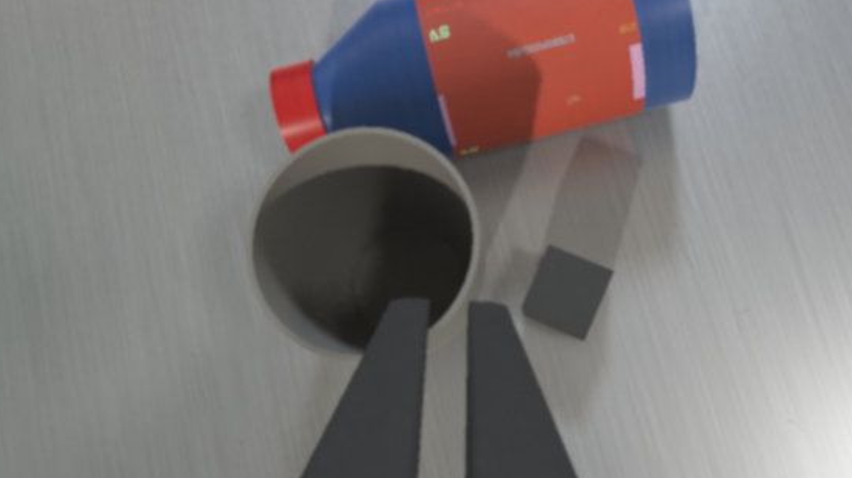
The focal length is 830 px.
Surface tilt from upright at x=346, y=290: 19°
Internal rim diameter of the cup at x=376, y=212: 2.2 inches
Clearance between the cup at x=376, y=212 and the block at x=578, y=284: 0.5 inches
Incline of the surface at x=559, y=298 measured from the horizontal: 0°
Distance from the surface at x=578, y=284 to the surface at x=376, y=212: 2.7 inches
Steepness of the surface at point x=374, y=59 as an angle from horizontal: 29°
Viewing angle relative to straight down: 15°
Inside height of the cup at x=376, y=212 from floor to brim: 2.8 inches
